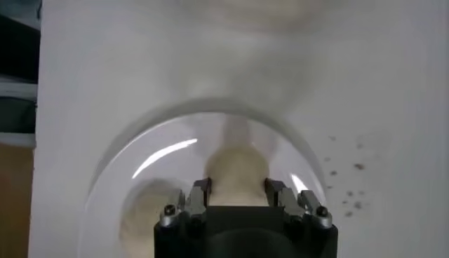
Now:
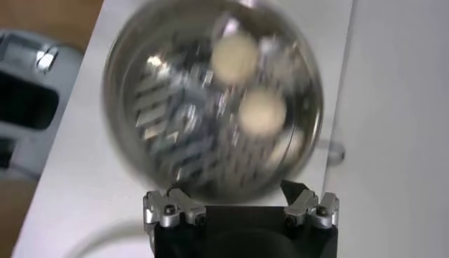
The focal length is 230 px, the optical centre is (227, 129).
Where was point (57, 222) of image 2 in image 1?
[70, 146]
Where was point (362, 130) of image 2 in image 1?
out of view
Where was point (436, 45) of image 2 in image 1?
out of view
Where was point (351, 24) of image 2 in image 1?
out of view
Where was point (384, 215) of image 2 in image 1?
out of view
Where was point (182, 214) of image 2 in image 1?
on the gripper
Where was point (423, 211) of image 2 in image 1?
out of view
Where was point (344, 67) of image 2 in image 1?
out of view
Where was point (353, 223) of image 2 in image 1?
out of view
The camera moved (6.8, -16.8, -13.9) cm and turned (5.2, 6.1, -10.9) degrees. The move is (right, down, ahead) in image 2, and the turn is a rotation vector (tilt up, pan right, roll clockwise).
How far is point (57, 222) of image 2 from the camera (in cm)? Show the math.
Same point in image 1: (70, 146)
Lens distortion: small
Corrected for the turn = (70, 146) rotated by (-5.2, -6.1, 10.9) degrees = (28, 134)
Disparity in y = 134 - 222 = -88 px
Pixels from centre = 134 - 129 = 5 px
Depth = (focal length · move down - pixels from centre · move ahead) / disparity = (230 · (-16.8) - 5 · (-13.9)) / (-88) = (-3864 - (-69.5)) / (-88) = -3794.5 / (-88) = 43.1 cm
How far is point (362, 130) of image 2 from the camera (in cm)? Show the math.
Same point in image 1: out of view, so can't triangulate
Estimated depth ≈ 49.7 cm
